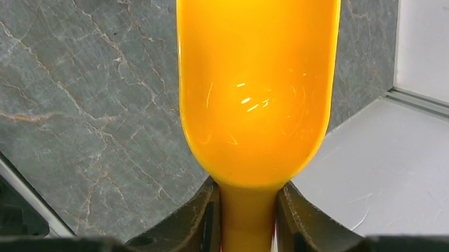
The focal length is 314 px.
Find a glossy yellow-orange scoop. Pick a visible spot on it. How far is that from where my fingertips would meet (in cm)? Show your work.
Where the fingertips would meet: pixel (250, 180), depth ≈ 14.9 cm
Glossy yellow-orange scoop: pixel (259, 64), depth ≈ 10.5 cm
Ahead = object depth - fingertip depth = 10.5 - 14.9 = -4.4 cm
Right of the fingertips ≈ 0.4 cm
Down from the fingertips ≈ -4.5 cm
Total distance = √(ahead² + right² + down²) = √((-4.4)² + 0.4² + (-4.5)²) = 6.3 cm
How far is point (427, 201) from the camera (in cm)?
53.8
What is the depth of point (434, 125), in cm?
67.7
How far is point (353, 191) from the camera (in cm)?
58.4
